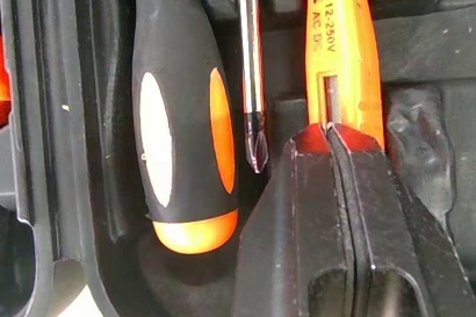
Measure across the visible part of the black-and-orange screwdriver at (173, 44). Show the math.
Physical size ≈ 1.9 cm
Edge pixels: (135, 49), (213, 40)
Size in the image = √((213 - 135)² + (49 - 40)²) = 79 px
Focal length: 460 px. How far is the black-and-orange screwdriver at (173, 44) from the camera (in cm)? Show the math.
Distance = focal length × physical size / size in the image = 460 × 1.9 / 79 = 11.1 cm
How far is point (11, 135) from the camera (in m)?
0.112
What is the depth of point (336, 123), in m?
0.098
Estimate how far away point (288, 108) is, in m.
0.121
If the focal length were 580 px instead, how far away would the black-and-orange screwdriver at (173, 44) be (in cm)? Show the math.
Distance = focal length × physical size / size in the image = 580 × 1.9 / 79 = 13.9 cm
